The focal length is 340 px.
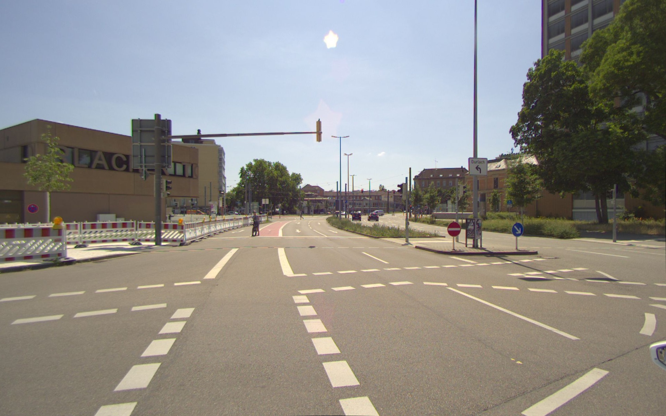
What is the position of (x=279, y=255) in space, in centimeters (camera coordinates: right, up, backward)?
(-188, -143, -1138)

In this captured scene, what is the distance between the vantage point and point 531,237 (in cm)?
2218

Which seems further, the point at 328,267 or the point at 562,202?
the point at 562,202

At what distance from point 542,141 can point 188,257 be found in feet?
106

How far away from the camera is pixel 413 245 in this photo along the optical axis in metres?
15.6

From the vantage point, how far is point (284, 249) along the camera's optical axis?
42.8 feet

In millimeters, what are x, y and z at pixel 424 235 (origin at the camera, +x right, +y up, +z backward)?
(5631, -1524, -21554)

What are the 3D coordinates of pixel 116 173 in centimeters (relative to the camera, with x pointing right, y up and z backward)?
(-1766, 285, -2753)

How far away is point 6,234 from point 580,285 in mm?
14651

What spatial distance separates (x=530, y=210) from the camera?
4961cm

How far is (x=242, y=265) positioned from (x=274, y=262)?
898 millimetres

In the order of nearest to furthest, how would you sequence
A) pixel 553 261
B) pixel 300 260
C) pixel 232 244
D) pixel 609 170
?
1. pixel 300 260
2. pixel 553 261
3. pixel 232 244
4. pixel 609 170

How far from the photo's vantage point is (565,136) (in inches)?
1184

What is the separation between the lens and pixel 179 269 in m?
8.61

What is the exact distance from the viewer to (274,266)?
9.01 meters

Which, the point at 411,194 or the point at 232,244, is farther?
the point at 411,194

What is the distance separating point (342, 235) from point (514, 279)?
14.3m

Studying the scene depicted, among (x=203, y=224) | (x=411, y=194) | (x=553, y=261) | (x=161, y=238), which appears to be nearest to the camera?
(x=553, y=261)

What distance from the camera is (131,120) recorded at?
1686 centimetres

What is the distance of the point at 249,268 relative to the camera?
8776 millimetres

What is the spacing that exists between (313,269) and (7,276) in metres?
7.01

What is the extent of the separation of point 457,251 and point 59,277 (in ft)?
40.8
